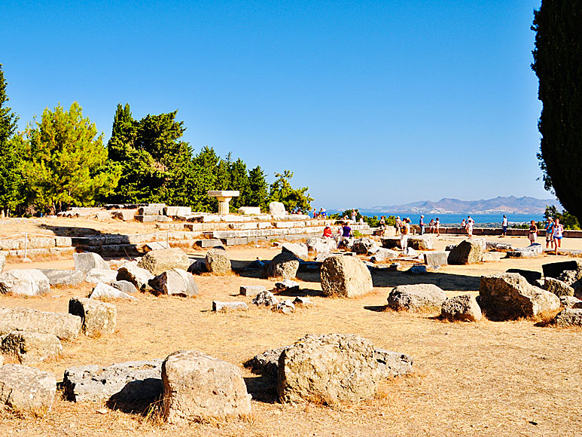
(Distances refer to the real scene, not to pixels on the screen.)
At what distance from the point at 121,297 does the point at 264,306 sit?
133 inches

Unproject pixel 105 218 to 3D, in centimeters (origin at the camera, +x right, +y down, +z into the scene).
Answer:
(-990, 2, 2774)

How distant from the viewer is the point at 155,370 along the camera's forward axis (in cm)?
610

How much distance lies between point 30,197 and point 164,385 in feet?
130

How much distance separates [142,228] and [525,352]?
846 inches

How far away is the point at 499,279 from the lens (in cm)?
1053

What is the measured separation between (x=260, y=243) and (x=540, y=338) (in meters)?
20.2

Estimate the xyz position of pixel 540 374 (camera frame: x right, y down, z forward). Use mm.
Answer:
(3147, 1968, 6646)

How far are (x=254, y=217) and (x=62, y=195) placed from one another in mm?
17015

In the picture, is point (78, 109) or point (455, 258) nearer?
point (455, 258)

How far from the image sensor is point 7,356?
22.3ft

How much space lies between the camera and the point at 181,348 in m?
8.07

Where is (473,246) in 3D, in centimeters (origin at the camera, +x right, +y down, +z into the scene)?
(716, 108, 2072)

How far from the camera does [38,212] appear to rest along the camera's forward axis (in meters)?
44.9

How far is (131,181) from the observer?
41.3 metres

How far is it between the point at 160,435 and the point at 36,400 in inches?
53.4

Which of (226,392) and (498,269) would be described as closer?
(226,392)

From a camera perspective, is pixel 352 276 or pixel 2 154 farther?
pixel 2 154

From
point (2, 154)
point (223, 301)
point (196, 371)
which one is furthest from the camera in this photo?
point (2, 154)

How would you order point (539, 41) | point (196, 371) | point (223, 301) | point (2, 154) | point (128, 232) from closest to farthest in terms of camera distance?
point (196, 371) → point (223, 301) → point (539, 41) → point (128, 232) → point (2, 154)

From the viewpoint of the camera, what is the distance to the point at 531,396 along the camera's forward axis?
5846 mm

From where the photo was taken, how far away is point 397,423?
201 inches

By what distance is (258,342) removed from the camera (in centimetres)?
847
